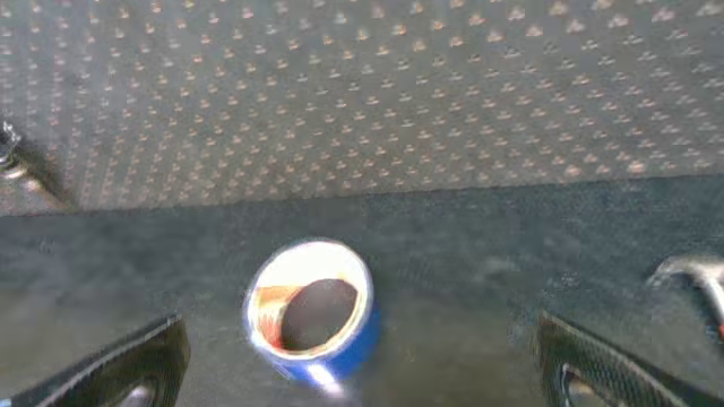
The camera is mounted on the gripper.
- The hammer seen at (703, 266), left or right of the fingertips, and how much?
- right 233 millimeters
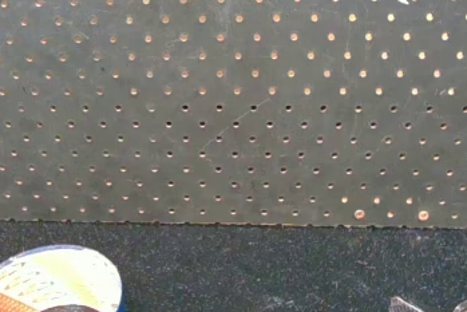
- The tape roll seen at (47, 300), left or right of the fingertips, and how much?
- left 93 millimeters
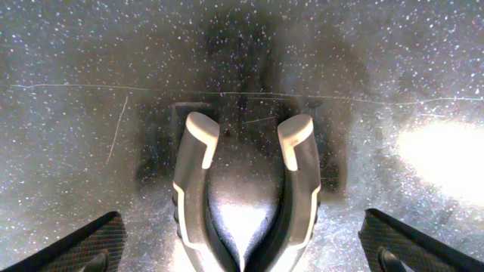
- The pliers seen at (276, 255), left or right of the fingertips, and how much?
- right 17 millimeters
